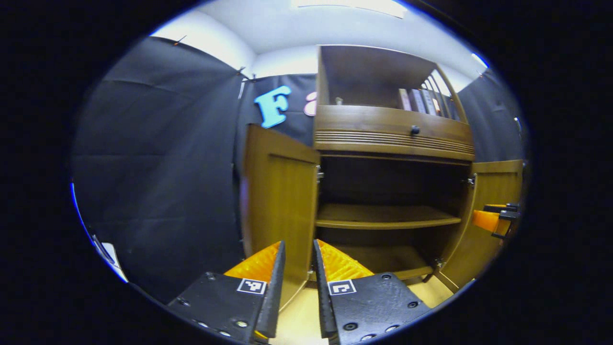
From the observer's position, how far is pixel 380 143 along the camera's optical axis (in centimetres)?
34.4

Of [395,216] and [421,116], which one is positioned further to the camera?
[395,216]

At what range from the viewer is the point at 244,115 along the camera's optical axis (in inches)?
34.88

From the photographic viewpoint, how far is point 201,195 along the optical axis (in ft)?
2.068

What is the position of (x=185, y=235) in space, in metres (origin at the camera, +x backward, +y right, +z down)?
(-0.510, -0.578, 0.337)

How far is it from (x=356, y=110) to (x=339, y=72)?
19.04 inches

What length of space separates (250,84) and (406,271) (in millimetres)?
1559

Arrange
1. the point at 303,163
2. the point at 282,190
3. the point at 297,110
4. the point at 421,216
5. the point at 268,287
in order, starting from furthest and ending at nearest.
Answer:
the point at 297,110, the point at 421,216, the point at 303,163, the point at 282,190, the point at 268,287

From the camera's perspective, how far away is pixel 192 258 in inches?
19.87

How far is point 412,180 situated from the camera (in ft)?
2.138

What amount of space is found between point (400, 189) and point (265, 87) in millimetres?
1170

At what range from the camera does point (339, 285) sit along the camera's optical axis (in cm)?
6.1

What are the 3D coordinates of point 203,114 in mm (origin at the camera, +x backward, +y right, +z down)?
(-626, -541, -359)

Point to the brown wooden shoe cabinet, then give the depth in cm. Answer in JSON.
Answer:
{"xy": [392, 139], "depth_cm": 33.5}

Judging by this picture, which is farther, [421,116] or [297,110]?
[297,110]

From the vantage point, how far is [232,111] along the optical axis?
802 millimetres

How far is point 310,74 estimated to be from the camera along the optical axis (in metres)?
0.907

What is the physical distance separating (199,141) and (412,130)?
0.872 m
